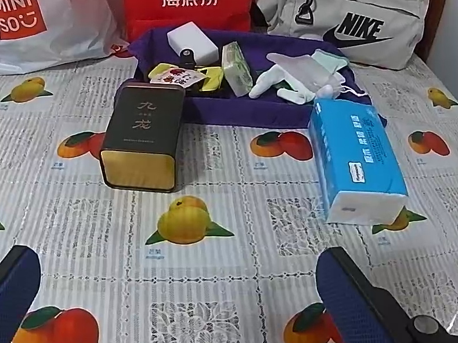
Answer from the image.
Someone named the side of the green tissue packet at (237, 68) that the grey Nike pouch is on and got it wrong. Which side did they name, right or left? left
If you rotated this photo by 180 degrees, would the green tissue packet at (237, 68) be the higher of the two, compared with the grey Nike pouch? yes
Should a person facing the camera turn right to look at the dark tea tin at (144, 140)? yes
